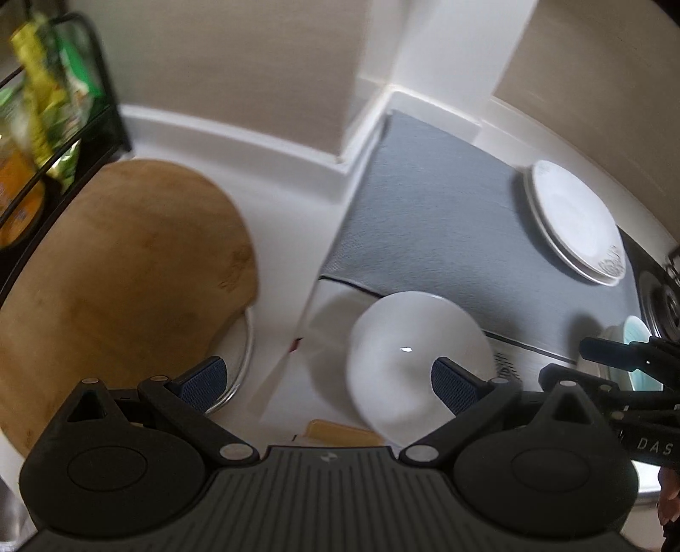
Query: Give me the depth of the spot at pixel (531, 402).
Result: 8.0 centimetres
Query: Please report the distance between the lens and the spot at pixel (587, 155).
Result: 44.3 centimetres
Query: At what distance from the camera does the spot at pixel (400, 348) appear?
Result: 23.6 centimetres
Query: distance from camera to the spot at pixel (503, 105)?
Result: 44.5 centimetres
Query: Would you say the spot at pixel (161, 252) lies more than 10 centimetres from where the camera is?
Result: yes
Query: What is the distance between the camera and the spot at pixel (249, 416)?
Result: 22.7 centimetres
